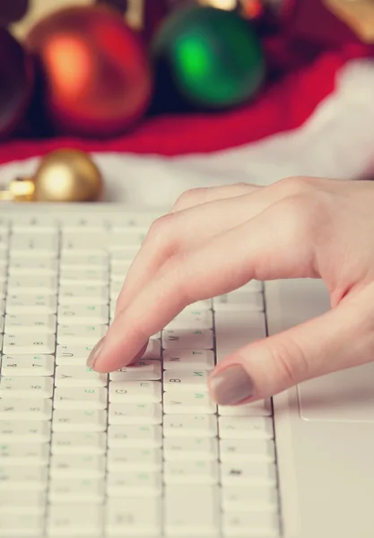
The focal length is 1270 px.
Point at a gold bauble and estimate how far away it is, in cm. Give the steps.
Pixel: (67, 177)
Edges: (34, 177), (102, 179)
Size in pixels = sqrt((102 - 34)**2 + (179 - 177)**2) = 68 px
Real size ~ 2.8 cm
Distance from the camera = focal length * real size / size in pixels = 1270 * 2.8 / 68 = 52.3 cm
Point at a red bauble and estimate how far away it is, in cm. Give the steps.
Pixel: (91, 71)
Edges: (62, 10), (120, 132)
Size in pixels = sqrt((120 - 62)**2 + (132 - 10)**2) = 135 px
Real size ~ 6.2 cm
Distance from the camera = focal length * real size / size in pixels = 1270 * 6.2 / 135 = 58.3 cm
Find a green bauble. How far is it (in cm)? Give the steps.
Pixel: (208, 57)
Edges: (155, 35), (262, 81)
Size in pixels = sqrt((262 - 155)**2 + (81 - 35)**2) = 116 px
Real size ~ 5.6 cm
Distance from the camera = focal length * real size / size in pixels = 1270 * 5.6 / 116 = 61.3 cm
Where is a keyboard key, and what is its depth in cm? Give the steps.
Pixel: (250, 524)
Edges: (222, 524), (278, 525)
Size in pixels = sqrt((278 - 222)**2 + (525 - 524)**2) = 56 px
Real size ~ 1.7 cm
Distance from the camera = focal length * real size / size in pixels = 1270 * 1.7 / 56 = 38.6 cm
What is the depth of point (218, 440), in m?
0.404
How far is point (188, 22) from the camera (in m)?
0.606
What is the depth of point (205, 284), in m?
0.418
